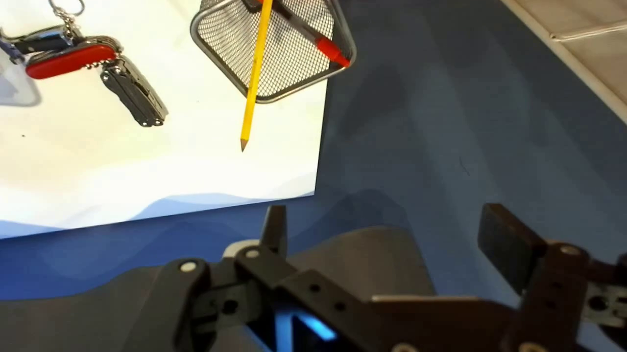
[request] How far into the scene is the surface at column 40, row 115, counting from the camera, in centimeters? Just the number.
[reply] 42.6
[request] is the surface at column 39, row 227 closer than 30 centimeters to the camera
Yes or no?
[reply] No
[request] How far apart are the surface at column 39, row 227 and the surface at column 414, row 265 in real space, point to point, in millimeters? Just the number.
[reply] 656
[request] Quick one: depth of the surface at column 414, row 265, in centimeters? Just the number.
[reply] 54.7
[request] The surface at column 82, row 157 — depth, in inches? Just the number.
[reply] 19.8
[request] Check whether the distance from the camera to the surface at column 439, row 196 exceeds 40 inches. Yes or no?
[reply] No
